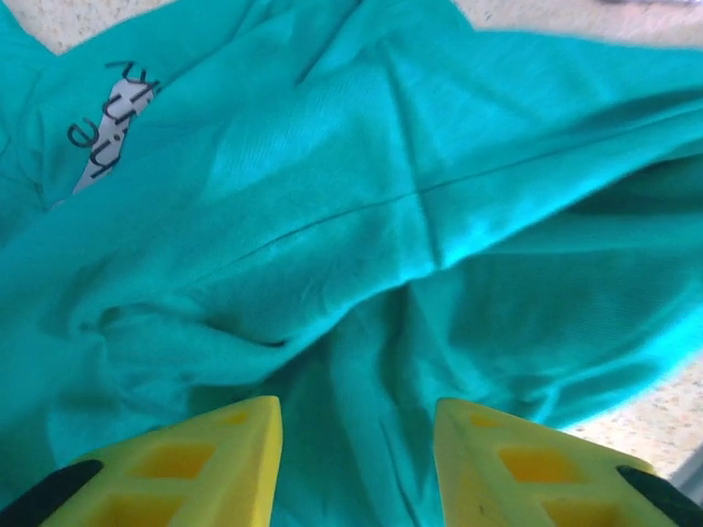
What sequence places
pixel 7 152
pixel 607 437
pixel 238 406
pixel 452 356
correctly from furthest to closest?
pixel 607 437 > pixel 7 152 > pixel 452 356 > pixel 238 406

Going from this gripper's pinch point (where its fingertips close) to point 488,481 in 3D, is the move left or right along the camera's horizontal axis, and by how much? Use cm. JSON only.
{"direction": "right", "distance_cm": 1.8}

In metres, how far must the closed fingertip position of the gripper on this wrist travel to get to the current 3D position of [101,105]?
0.21

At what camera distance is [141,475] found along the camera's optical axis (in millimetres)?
63

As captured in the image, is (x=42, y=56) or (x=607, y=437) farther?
(x=607, y=437)

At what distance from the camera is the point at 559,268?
0.09 metres

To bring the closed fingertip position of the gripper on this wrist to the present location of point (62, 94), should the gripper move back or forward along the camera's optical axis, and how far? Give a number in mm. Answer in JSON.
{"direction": "forward", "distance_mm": 116}

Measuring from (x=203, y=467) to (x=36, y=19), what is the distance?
0.31 metres

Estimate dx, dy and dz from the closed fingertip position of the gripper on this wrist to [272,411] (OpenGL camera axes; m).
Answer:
(-0.017, 0.005, 0.008)

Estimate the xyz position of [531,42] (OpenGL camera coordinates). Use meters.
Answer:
(0.028, 0.035, -0.066)

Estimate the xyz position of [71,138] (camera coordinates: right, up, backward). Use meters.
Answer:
(-0.136, 0.060, -0.206)

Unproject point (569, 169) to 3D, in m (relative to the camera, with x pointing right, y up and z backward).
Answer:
(0.034, 0.015, -0.066)

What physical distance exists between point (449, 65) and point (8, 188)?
24.0 cm

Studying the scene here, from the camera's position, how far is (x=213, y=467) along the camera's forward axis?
6.3cm

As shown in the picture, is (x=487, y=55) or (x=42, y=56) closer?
(x=487, y=55)

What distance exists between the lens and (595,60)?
0.219 ft

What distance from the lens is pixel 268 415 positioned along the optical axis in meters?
0.08

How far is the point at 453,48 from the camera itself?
0.07m

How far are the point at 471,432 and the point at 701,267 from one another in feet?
0.16

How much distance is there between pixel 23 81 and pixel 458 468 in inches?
10.76

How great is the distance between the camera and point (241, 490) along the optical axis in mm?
65

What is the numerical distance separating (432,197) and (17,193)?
23.2 cm

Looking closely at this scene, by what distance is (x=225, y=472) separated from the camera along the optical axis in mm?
62

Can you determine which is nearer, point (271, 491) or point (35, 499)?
point (35, 499)

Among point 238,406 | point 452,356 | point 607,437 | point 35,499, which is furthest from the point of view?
point 607,437

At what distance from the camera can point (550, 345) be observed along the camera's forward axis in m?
0.09
